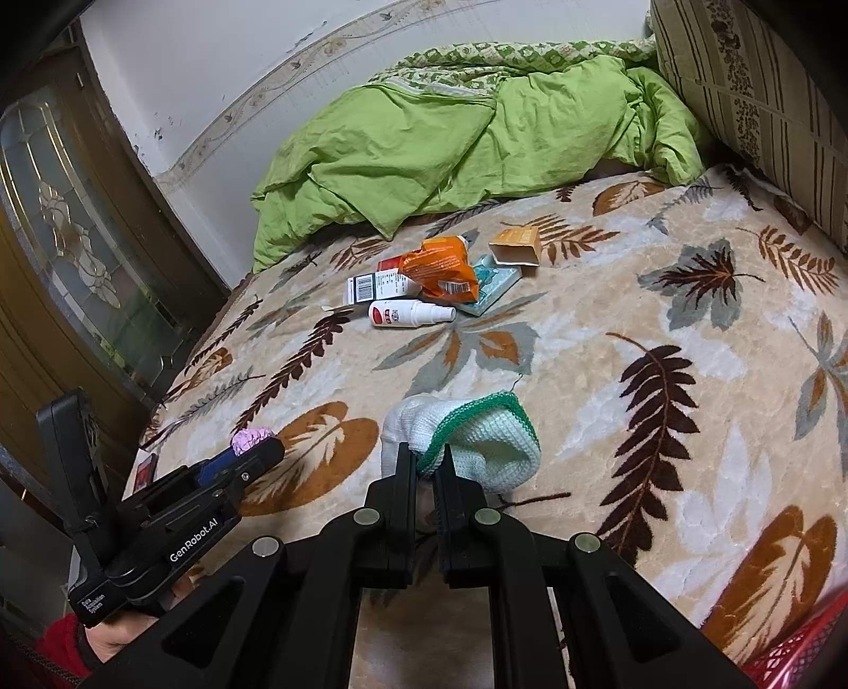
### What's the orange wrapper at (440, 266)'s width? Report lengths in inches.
Somewhere near 2.7 inches.

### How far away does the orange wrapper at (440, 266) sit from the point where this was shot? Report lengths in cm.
29.5 centimeters or so.

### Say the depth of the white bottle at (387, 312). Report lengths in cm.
It's roughly 34.6 centimeters from the lens.

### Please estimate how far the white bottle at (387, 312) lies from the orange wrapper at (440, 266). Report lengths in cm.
Straight line: 8.2 centimeters.

